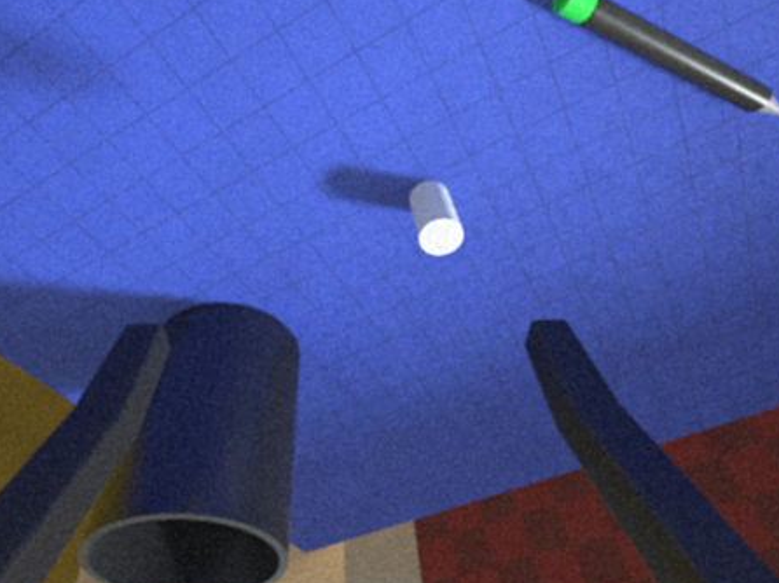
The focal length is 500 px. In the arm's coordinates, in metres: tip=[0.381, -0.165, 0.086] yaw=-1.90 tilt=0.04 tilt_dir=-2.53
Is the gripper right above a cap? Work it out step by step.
Cap: at (435, 219)
Going straight down, the gripper lands at: (339, 154)
Offset right in the image: about 0.034 m
Offset up in the image: about -0.012 m
Image right, in the arm's axes = (cos(yaw), sin(yaw)) = (cos(-1.90), sin(-1.90)) = (-0.323, -0.946)
Image up, in the arm's axes = (-sin(yaw), cos(yaw)) = (0.946, -0.323)
Move = offset right * image right + offset up * image up = 0.034 * (-0.323, -0.946) + (-0.012) * (0.946, -0.323) = (-0.022, -0.028) m
New position = tip + move = (0.381, -0.165) + (-0.022, -0.028) = (0.359, -0.193) m
Length of the move = sqrt((-0.022)^2 + (-0.028)^2) = 0.036 m
Lined up (within 0.02 m)? 0.036 >= 0.02, so no
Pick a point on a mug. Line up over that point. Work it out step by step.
Mug: at (205, 466)
Going straight down, the gripper lands at: (339, 154)
Offset right in the image: about -0.048 m
Offset up in the image: about -0.076 m
Image right, in the arm's axes = (cos(yaw), sin(yaw)) = (cos(-1.90), sin(-1.90)) = (-0.323, -0.946)
Image up, in the arm's axes = (-sin(yaw), cos(yaw)) = (0.946, -0.323)
Move = offset right * image right + offset up * image up = -0.048 * (-0.323, -0.946) + (-0.076) * (0.946, -0.323) = (-0.056, 0.070) m
New position = tip + move = (0.381, -0.165) + (-0.056, 0.070) = (0.325, -0.095) m
Length of the move = sqrt((-0.056)^2 + 0.070^2) = 0.090 m
Lined up already (within 0.02 m)? 0.090 >= 0.02, so no
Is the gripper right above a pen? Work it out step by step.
Pen: at (662, 48)
Going straight down, the gripper lands at: (339, 154)
Offset right in the image: about 0.105 m
Offset up in the image: about 0.041 m
Image right, in the arm's axes = (cos(yaw), sin(yaw)) = (cos(-1.90), sin(-1.90)) = (-0.323, -0.946)
Image up, in the arm's axes = (-sin(yaw), cos(yaw)) = (0.946, -0.323)
Move = offset right * image right + offset up * image up = 0.105 * (-0.323, -0.946) + 0.041 * (0.946, -0.323) = (0.005, -0.113) m
New position = tip + move = (0.381, -0.165) + (0.005, -0.113) = (0.386, -0.278) m
Length of the move = sqrt(0.005^2 + (-0.113)^2) = 0.113 m
Lined up (within 0.02 m)? 0.113 >= 0.02, so no
